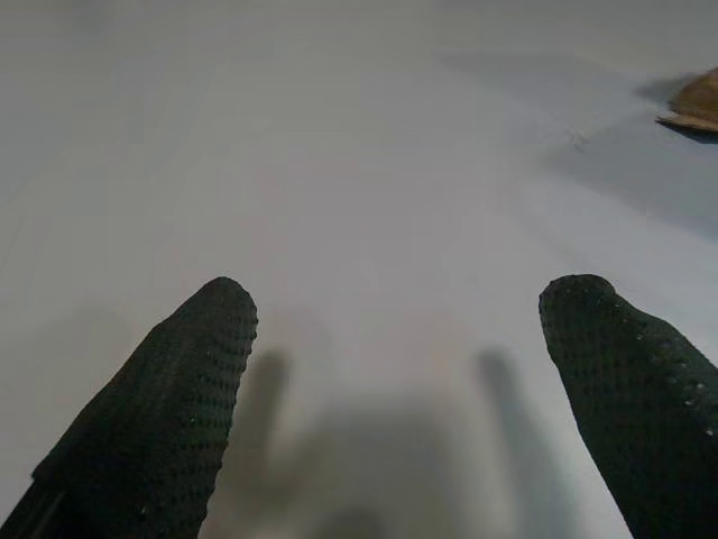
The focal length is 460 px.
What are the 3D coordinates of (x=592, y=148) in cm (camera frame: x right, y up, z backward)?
(13.4, 7.0, -26.0)

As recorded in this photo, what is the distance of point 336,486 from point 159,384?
0.08m

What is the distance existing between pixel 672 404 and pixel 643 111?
304 mm

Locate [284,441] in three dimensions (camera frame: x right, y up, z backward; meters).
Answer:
(-0.022, -0.049, -0.131)

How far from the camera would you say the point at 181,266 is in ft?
0.58

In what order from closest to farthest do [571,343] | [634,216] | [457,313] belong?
[571,343], [457,313], [634,216]

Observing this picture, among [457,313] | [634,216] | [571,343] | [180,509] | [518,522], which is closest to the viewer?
[180,509]

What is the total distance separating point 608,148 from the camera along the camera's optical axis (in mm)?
261

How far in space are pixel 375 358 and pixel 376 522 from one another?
0.05m

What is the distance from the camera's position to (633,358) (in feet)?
0.23

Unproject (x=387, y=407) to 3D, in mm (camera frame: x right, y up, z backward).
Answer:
(8, -42, -139)

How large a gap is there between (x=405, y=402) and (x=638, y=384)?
8.1cm

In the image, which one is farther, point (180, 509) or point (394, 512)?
point (394, 512)

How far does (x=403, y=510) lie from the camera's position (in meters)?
0.12

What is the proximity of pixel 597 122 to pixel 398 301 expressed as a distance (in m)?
0.21

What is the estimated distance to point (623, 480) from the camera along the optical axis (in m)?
0.07

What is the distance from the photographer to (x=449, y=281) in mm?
177

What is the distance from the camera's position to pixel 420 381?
0.479 ft

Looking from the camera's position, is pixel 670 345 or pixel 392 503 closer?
pixel 670 345

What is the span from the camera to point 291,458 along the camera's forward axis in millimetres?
128

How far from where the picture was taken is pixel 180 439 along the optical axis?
0.209 feet

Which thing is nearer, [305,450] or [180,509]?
[180,509]

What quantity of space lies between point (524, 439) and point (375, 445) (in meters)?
0.04
